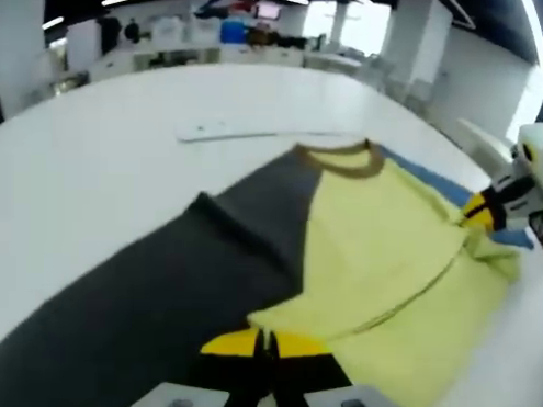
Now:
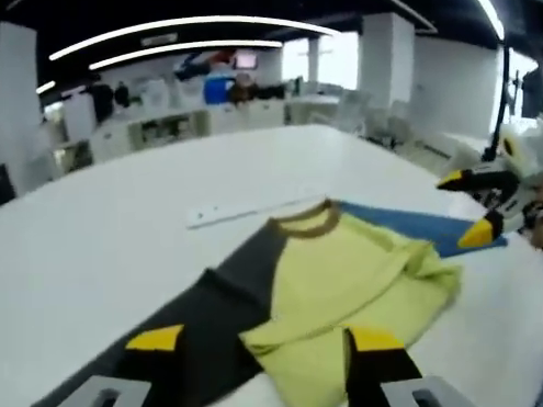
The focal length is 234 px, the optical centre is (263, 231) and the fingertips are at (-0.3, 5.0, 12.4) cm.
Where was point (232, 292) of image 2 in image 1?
[238, 234]
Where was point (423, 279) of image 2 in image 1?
[480, 260]
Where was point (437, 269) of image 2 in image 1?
[494, 250]
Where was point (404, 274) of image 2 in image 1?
[463, 251]
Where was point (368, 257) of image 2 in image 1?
[422, 219]
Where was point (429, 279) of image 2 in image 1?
[485, 261]
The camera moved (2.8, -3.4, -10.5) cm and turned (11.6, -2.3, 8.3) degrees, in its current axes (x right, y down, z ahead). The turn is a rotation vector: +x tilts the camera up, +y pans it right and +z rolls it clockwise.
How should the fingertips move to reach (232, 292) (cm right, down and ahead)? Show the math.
Same point in image 1: (238, 234)
Lens distortion: small
Without the rotation = (238, 234) rotated by (-11.6, 2.3, -8.3) degrees = (251, 285)
Shift in x = 251 - 232 = 19 px
Pixels from centre = 251 - 263 = -12 px
Depth = (focal length · move right - pixels from centre · move ahead) / shift = (234 · 2.8 - (-12) · (-10.5)) / 19 = (655.2 - 126) / 19 = 529.2 / 19 = 27.9 cm
Right of the camera ≈ -3.9 cm
Down from the camera ≈ 7.4 cm
Offset = (right, down, depth) - fingertips = (-3.9, 7.4, 27.9) - (-0.3, 5.0, 12.4) = (-3.6, 2.4, 15.5) cm
Between the fingers? no
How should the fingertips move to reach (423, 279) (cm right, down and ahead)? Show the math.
Same point in image 1: (480, 260)
Lens distortion: too large to triangulate
Estimated depth ≈ 25.5 cm
Right of the camera ≈ 21.6 cm
Down from the camera ≈ 6.4 cm
Offset = (right, down, depth) - fingertips = (21.6, 6.4, 25.5) - (-0.3, 5.0, 12.4) = (21.9, 1.4, 13.1) cm
Between the fingers? no
